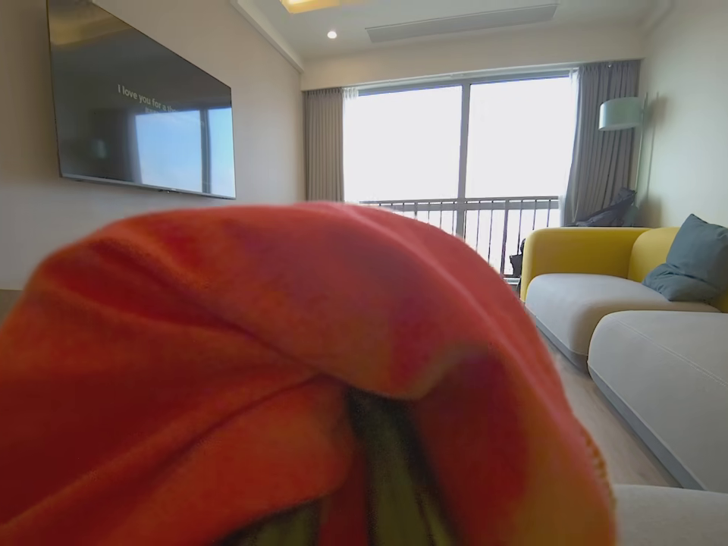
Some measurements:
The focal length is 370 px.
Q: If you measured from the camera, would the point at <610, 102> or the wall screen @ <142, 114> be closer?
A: The wall screen @ <142, 114>.
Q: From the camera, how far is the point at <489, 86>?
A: Approx. 384.9 centimetres.
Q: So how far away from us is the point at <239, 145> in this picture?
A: Approx. 278.4 centimetres.
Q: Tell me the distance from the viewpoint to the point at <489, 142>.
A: Approx. 386.6 centimetres.
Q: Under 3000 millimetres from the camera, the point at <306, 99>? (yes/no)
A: No.
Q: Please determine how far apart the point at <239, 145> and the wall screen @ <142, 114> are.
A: Approx. 101.9 centimetres.
